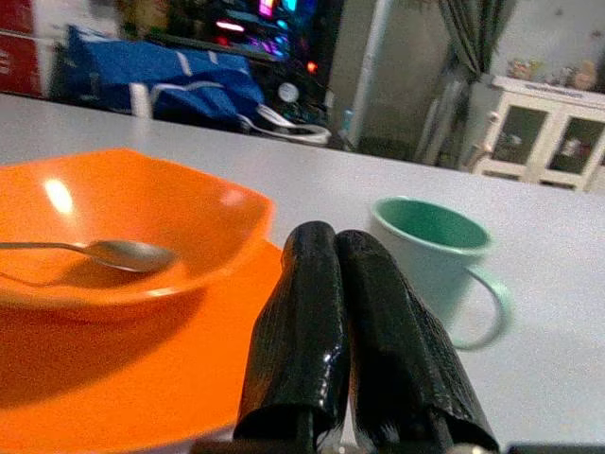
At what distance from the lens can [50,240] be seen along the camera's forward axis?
233 millimetres

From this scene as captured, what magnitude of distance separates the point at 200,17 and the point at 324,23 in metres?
0.35

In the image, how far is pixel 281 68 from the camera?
2.997 ft

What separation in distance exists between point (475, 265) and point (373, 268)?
17.3cm

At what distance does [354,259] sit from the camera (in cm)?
8.0

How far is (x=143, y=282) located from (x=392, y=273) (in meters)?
0.20

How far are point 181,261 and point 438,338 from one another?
0.22 m

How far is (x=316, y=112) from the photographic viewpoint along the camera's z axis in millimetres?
915

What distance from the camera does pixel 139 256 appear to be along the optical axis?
239 millimetres

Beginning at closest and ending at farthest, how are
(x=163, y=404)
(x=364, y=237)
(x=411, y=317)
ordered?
(x=411, y=317) < (x=364, y=237) < (x=163, y=404)

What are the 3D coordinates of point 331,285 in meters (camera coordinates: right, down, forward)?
(0.005, 0.011, 0.069)

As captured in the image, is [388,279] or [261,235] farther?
[261,235]

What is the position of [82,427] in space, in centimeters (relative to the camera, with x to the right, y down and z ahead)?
(-8.7, 8.1, 15.0)

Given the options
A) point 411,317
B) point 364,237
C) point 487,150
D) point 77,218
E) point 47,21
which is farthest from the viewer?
point 487,150

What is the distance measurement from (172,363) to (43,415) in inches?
2.13

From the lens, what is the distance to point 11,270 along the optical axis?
20.5 centimetres

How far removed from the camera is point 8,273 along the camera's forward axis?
0.20 metres

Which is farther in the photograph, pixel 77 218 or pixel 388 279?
pixel 77 218

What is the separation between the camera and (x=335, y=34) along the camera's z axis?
102.8cm

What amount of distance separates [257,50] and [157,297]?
1060mm

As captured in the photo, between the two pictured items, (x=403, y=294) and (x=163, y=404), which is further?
(x=163, y=404)

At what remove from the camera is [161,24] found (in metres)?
1.02

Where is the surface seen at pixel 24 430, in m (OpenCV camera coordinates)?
(-0.107, 0.079, 0.146)
